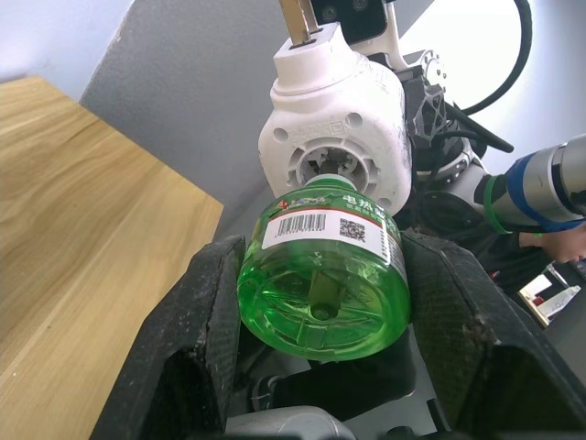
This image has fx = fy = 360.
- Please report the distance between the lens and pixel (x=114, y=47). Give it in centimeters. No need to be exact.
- About 68 centimeters.
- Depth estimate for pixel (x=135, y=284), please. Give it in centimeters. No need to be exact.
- About 36 centimeters.
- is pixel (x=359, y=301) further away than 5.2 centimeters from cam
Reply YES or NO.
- YES.
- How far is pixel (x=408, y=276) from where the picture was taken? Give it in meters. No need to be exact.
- About 0.09 meters.
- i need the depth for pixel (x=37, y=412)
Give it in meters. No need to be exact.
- About 0.25 meters.
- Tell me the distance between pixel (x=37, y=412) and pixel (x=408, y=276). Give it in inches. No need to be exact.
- About 11 inches.
